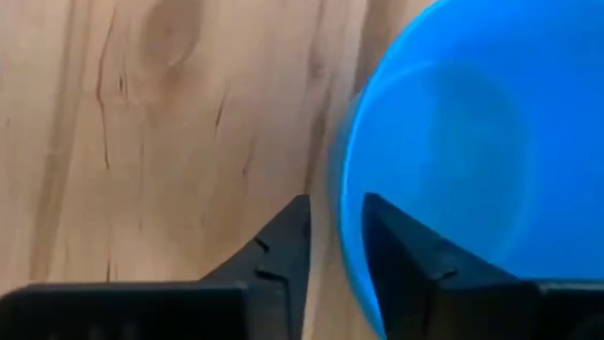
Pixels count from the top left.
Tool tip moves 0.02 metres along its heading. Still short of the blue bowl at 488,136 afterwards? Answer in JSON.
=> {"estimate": true}
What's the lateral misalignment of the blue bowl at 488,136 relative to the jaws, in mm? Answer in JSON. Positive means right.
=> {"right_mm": 59}
